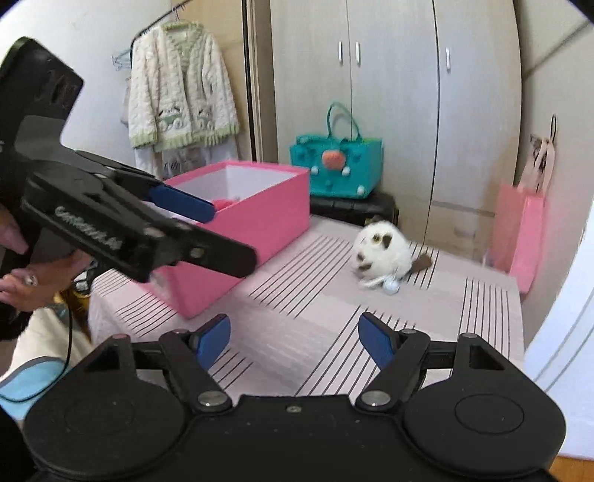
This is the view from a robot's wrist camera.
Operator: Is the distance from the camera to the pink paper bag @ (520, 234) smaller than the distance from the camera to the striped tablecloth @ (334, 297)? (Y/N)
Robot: N
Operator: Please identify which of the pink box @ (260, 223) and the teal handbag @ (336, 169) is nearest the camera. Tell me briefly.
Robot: Looks like the pink box.
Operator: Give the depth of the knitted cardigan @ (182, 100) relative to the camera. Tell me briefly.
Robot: About 103.9 centimetres from the camera.
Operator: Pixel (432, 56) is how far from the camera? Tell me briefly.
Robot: It's about 73.3 centimetres away.
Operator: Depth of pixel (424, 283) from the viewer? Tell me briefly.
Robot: 35.6 centimetres or so.
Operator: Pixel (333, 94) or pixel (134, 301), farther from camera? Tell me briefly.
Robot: Pixel (333, 94) is further away.
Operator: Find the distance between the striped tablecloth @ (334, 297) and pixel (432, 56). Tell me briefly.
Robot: approx 101.1 centimetres
